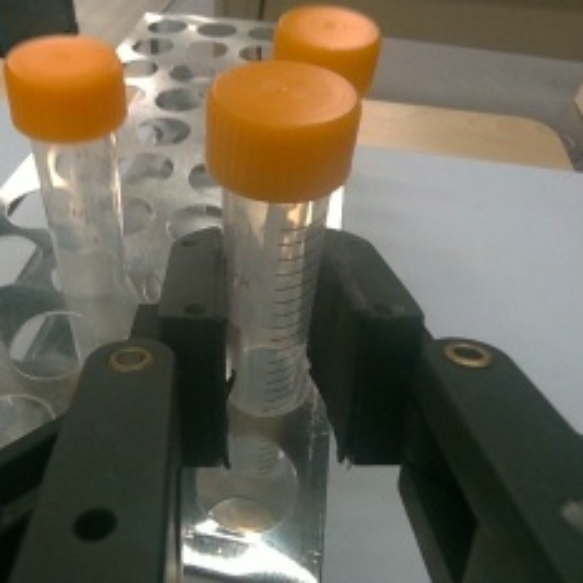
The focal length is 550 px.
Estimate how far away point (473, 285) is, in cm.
24.7
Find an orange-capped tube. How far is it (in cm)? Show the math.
Location: (327, 36)
Edges: (279, 19), (374, 59)
Size in the image = √((374 − 279)² + (59 − 19)²) = 103 px
Real size ≈ 2.0 cm
Depth = focal length × real size ÷ size in the image = 550 × 2.0 ÷ 103 = 10.7 cm
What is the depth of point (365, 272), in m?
0.083
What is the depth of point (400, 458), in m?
0.082
